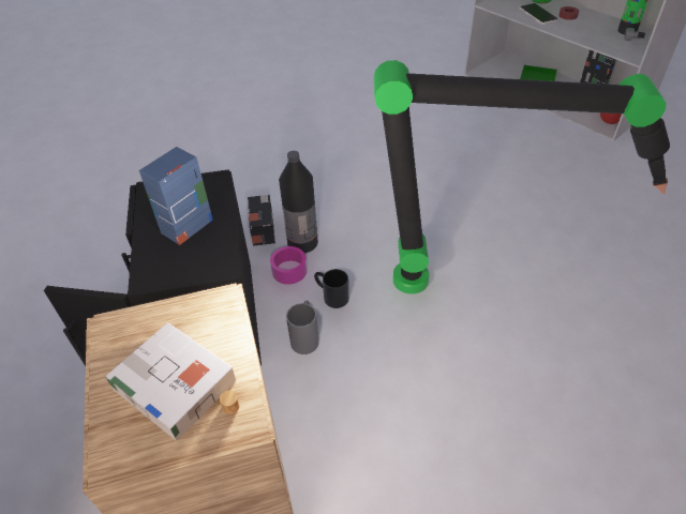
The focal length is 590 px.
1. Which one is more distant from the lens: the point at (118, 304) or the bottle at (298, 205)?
bottle at (298, 205)
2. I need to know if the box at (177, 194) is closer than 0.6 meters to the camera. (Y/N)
N.
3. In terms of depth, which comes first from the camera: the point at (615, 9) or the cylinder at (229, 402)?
cylinder at (229, 402)
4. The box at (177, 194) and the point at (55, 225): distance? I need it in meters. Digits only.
0.81
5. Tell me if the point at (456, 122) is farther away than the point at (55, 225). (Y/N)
Y.
